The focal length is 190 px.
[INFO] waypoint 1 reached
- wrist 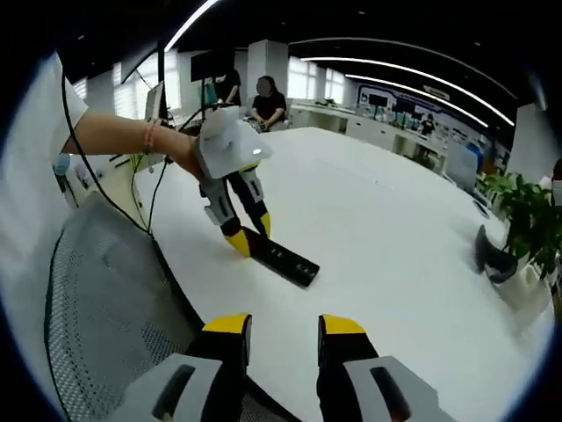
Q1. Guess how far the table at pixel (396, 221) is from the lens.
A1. around 0.381 metres

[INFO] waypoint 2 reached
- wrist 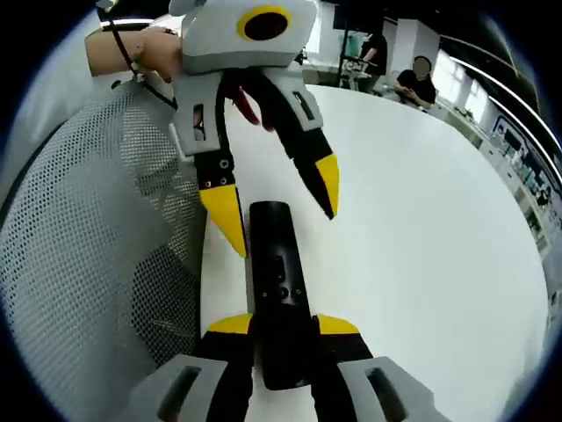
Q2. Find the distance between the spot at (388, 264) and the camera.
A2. around 0.154 metres

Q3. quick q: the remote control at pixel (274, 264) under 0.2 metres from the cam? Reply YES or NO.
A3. YES

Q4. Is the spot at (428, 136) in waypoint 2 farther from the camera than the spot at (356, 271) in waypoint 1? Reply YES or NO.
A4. YES

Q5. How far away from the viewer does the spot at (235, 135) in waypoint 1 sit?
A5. around 0.168 metres

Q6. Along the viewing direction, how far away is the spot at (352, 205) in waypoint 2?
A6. around 0.194 metres

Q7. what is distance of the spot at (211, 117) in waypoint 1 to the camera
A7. around 0.161 metres

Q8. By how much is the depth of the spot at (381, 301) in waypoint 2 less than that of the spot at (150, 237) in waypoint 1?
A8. 0.167 metres

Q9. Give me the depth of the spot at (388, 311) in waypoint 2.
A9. around 0.127 metres

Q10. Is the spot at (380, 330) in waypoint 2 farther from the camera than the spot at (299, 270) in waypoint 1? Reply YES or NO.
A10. NO

